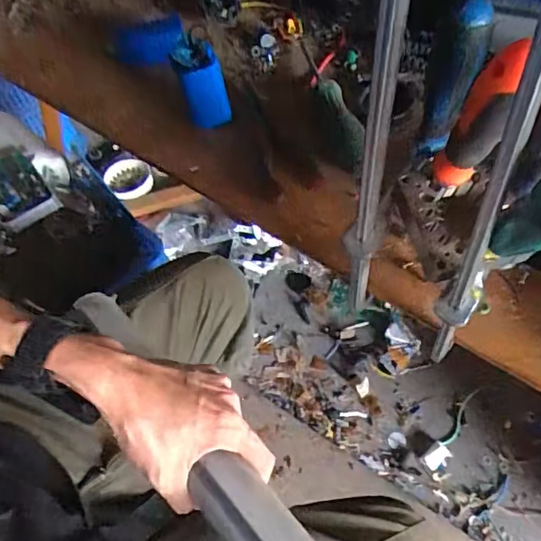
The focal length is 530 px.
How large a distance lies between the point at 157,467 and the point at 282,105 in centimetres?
35.5

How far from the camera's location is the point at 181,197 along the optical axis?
4.678 ft

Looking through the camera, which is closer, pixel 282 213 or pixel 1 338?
pixel 1 338

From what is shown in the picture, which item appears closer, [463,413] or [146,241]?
[146,241]

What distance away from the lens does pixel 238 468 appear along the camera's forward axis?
381 mm

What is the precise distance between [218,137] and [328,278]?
2.550 feet

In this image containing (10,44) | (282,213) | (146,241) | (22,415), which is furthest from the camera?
(146,241)

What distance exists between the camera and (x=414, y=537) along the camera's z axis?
1.754 feet

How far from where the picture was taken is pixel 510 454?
39.76 inches

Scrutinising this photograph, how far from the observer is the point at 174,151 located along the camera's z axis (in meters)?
0.520

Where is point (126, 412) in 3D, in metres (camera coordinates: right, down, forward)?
(-0.101, 0.101, 0.375)

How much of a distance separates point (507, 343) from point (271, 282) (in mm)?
933

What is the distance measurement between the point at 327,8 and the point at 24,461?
0.540 meters

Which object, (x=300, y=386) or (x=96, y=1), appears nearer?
(x=96, y=1)

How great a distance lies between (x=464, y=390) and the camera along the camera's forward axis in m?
1.088

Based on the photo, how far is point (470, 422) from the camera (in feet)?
3.460

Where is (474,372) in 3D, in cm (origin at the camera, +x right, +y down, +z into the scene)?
(44.2, 22.1, 109.7)

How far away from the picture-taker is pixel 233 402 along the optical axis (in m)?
0.404

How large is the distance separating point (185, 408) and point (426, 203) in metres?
0.221

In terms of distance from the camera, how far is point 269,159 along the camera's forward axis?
20.24 inches

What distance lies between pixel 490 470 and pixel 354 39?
0.848m

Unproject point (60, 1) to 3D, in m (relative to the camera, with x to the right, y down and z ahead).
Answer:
(-0.249, -0.321, 0.687)

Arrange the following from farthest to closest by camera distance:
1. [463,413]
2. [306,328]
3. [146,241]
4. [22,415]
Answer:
[306,328], [463,413], [146,241], [22,415]
